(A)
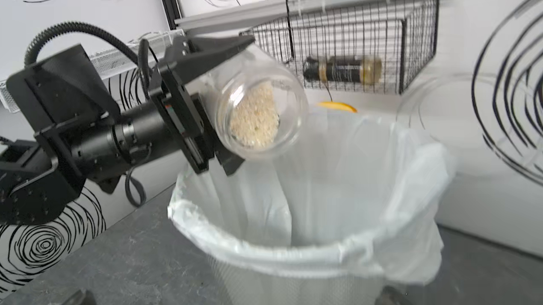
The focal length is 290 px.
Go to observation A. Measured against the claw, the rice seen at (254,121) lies right.
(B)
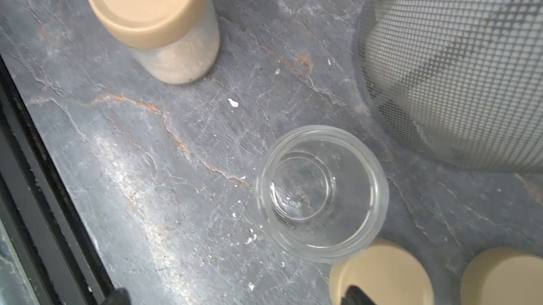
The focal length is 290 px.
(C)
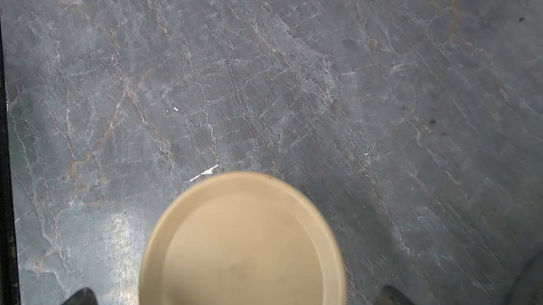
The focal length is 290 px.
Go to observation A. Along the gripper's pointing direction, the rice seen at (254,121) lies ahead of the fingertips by 16.6 cm.
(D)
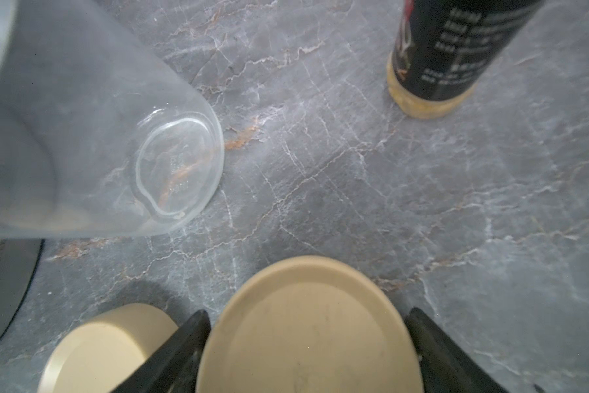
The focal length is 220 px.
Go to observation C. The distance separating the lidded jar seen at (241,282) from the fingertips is 1.5 cm.
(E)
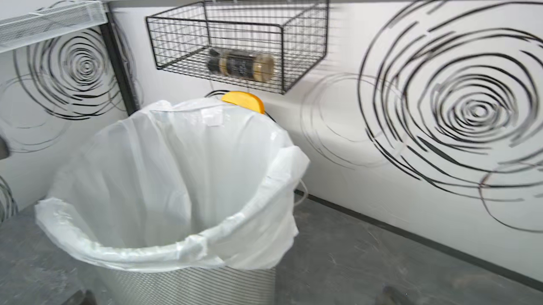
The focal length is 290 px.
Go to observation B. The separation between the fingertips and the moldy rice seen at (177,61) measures 18.6 cm.
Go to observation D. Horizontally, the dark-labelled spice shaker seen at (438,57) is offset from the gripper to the right.
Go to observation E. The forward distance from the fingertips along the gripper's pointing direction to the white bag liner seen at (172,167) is 31.3 cm.
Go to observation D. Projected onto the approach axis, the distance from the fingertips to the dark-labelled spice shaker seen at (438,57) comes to 2.4 cm.
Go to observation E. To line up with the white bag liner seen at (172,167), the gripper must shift left.
